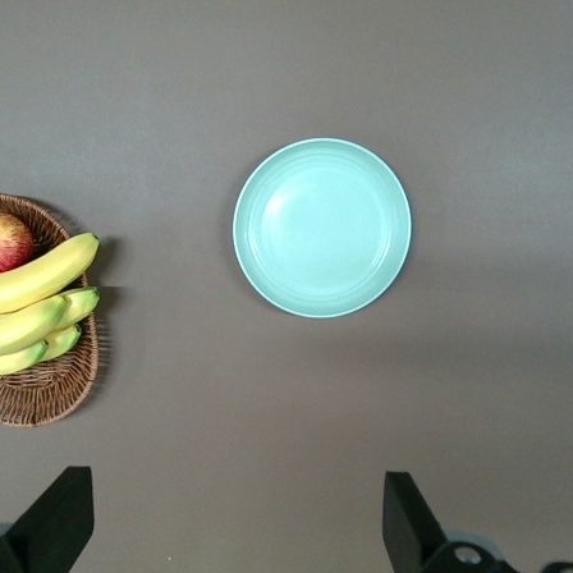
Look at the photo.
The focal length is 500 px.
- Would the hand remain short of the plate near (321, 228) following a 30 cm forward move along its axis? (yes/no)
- yes
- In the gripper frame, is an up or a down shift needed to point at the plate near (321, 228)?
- up
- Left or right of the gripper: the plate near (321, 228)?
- right
